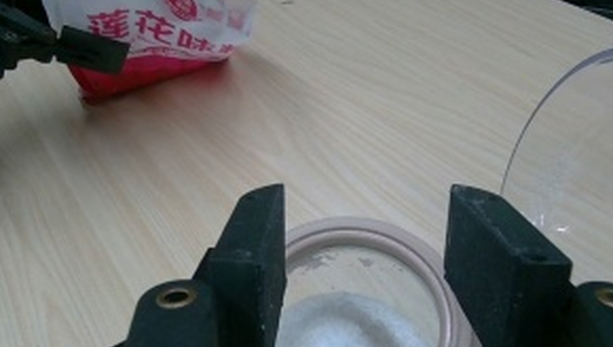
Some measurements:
I'd like the distance from the camera to pixel (x=474, y=45). Answer in a sentence.
The depth at pixel (x=474, y=45) is 16.4 inches.

what is the distance from camera to pixel (x=47, y=140) minus the distance to pixel (x=605, y=316)
Answer in a sentence.
Relative to pixel (x=605, y=316), pixel (x=47, y=140) is further back by 11.6 inches.

Has pixel (x=286, y=49) got more than 7.1 inches of space between it and the camera? (Y/N)
Y

Give the depth of pixel (x=483, y=261) relative to the camera. Answer in a sentence.
From the lens, pixel (x=483, y=261) is about 3.3 inches away.

